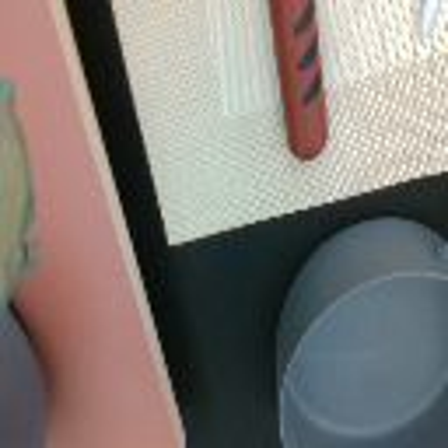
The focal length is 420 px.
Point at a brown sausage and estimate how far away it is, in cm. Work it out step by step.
Position in the image: (295, 26)
Endpoints: (282, 81), (320, 77)
Size in pixels = sqrt((320 - 282)^2 + (81 - 77)^2) = 38 px
Physical size: about 1.7 cm
Depth = focal length * physical size / size in pixels = 420 * 1.7 / 38 = 18.8 cm
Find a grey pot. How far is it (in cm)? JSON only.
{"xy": [362, 341], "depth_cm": 25.8}
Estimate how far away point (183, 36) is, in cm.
19.7
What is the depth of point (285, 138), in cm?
21.4
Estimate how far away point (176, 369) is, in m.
0.261
